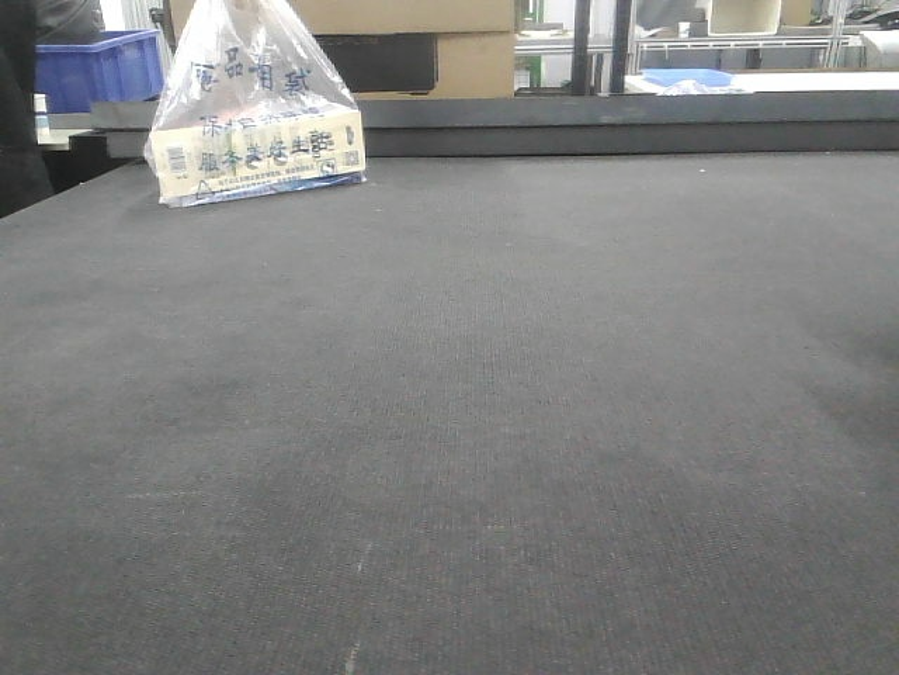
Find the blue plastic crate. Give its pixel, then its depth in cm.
(120, 66), 181.5 cm
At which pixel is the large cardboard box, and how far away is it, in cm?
(475, 40), 97.4 cm
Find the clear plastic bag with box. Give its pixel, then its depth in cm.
(233, 120), 76.7 cm
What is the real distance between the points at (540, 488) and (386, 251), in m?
0.36
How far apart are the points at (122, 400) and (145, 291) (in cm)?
17.6
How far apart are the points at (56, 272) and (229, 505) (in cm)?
39.8
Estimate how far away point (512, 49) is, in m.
0.98
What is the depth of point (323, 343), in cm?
43.7
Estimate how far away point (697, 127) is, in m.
0.96
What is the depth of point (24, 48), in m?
1.26
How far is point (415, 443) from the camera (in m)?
0.34
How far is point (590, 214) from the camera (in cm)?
70.0
